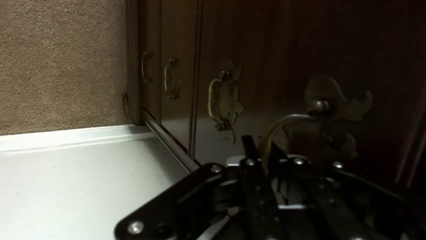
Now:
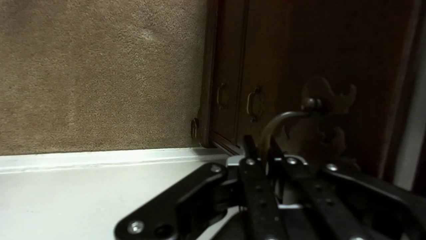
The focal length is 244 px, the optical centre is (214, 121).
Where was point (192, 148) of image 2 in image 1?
[126, 126]
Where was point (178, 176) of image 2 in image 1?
[101, 160]
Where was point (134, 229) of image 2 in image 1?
on the gripper
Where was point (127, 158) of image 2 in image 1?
[42, 142]
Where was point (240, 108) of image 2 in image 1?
[161, 82]
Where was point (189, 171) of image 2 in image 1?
[117, 153]
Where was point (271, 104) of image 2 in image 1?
[185, 79]
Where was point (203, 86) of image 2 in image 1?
[128, 55]
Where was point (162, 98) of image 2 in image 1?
[82, 69]
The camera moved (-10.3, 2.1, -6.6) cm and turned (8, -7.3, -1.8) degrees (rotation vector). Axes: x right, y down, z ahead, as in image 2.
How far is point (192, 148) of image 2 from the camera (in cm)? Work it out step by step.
Match in image 1: (126, 126)
Lens distortion: small
Without the rotation = (126, 126) rotated by (-8, 7.3, 1.8) degrees = (158, 157)
Shift in x = 158 - 192 = -34 px
Pixels from centre = 158 - 214 = -56 px
Depth = (focal length × move right - pixels from centre × move ahead) / shift = (244 × (-10.3) - (-56) × (-6.6)) / (-34) = (-2513.2 - 369.6) / (-34) = -2882.8 / (-34) = 84.8 cm
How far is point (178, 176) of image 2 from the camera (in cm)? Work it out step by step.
Match in image 1: (101, 160)
Lens distortion: small
Without the rotation = (101, 160) rotated by (-8, 7.3, 1.8) degrees = (132, 190)
Shift in x = 132 - 178 = -46 px
Pixels from centre = 132 - 214 = -82 px
Depth = (focal length × move right - pixels from centre × move ahead) / shift = (244 × (-10.3) - (-82) × (-6.6)) / (-46) = (-2513.2 - 541.2) / (-46) = -3054.4 / (-46) = 66.4 cm
